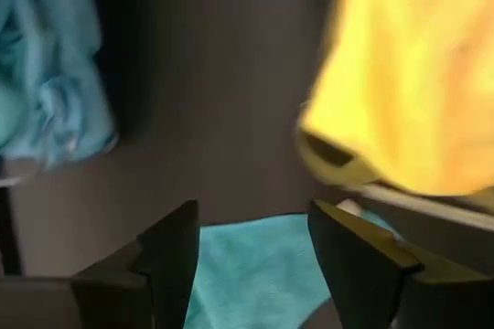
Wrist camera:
Prompt: State whether the bright yellow microfiber towel at 412,105 appears left or right of the gripper.
Response: right

Prompt: Given the gripper's current pointing direction, how far ahead of the fingertips is the bright yellow microfiber towel at 412,105 (inches)?
Response: 2.6

